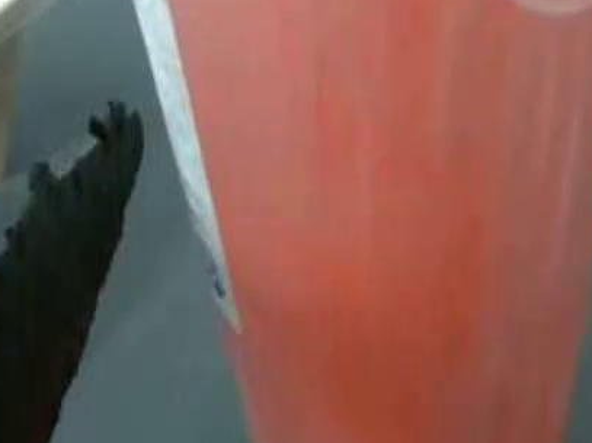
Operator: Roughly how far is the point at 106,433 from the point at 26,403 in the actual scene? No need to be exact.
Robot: The Euclidean distance from the point at 106,433 to the point at 26,403 measures 92 millimeters.
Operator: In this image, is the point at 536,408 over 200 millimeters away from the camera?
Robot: nope
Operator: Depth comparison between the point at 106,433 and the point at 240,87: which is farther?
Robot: Of the point at 106,433 and the point at 240,87, the one farther from the camera is the point at 106,433.
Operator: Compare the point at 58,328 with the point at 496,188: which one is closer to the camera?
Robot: From the camera's viewpoint, the closer of the point at 58,328 and the point at 496,188 is the point at 496,188.
